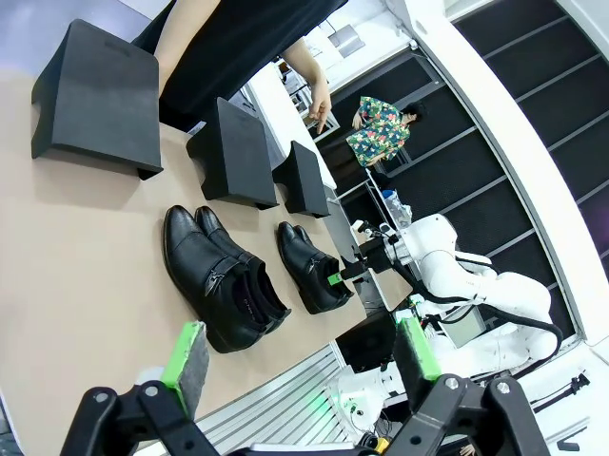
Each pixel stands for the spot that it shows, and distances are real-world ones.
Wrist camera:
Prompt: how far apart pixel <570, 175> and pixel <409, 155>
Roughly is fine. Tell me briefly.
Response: Pixel <570, 175> and pixel <409, 155> are 2.5 m apart.

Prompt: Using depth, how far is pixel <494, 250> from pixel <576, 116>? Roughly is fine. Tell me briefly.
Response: The straight-line distance between pixel <494, 250> and pixel <576, 116> is 2.3 m.

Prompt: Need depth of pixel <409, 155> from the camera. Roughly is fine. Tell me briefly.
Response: Along the camera's viewing axis, pixel <409, 155> is 5.0 m out.

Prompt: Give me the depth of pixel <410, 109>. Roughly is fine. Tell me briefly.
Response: Pixel <410, 109> appears at a camera distance of 3.3 m.

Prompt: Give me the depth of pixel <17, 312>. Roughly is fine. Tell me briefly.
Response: Looking through the camera, pixel <17, 312> is about 0.3 m away.

